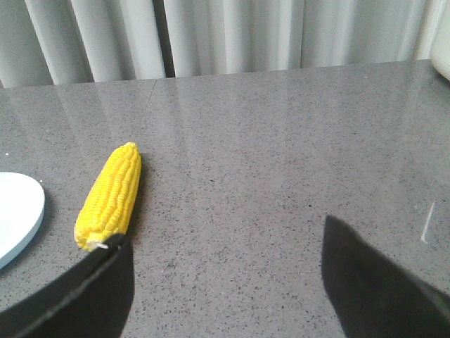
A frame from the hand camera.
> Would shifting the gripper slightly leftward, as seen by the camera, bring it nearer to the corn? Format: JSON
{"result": "yes"}
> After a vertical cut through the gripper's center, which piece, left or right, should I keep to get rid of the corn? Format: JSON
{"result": "right"}
